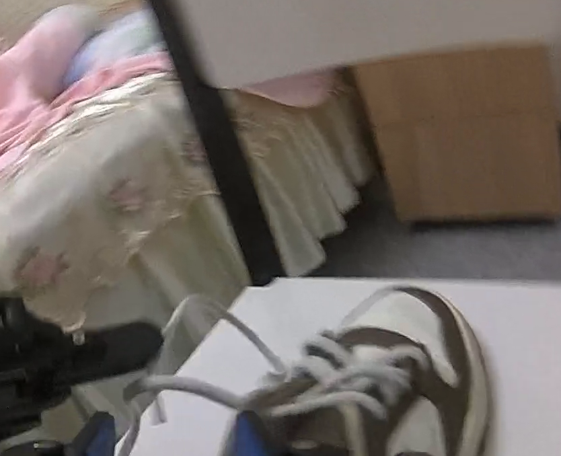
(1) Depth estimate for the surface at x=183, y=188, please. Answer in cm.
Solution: 66.9 centimeters
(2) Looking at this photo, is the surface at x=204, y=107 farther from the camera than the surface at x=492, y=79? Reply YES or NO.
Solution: NO
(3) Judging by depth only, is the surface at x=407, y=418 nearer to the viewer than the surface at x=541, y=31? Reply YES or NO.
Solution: YES
